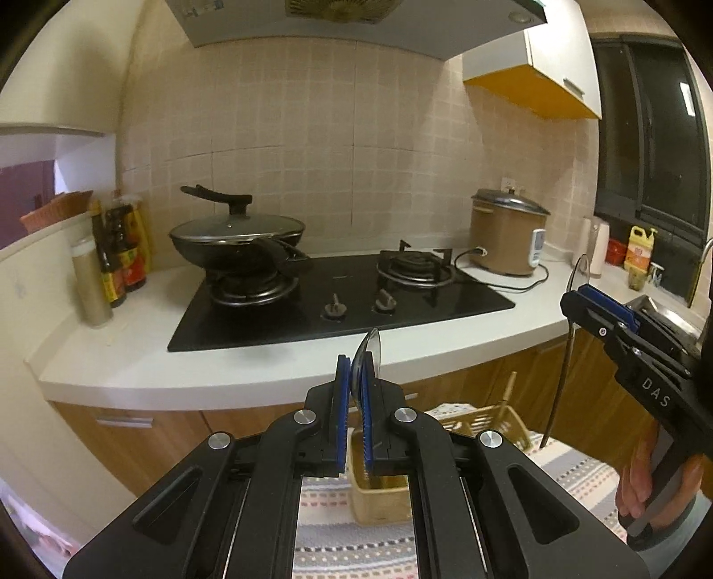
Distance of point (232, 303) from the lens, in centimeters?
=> Roughly 53.2cm.
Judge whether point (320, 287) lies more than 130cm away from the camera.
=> No
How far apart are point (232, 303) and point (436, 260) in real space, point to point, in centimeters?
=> About 51.6cm, straight-line.
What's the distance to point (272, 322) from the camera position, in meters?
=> About 0.484m from the camera.
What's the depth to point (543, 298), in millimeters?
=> Roughly 622mm.
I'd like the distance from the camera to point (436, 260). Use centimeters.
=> Depth: 70.8cm.
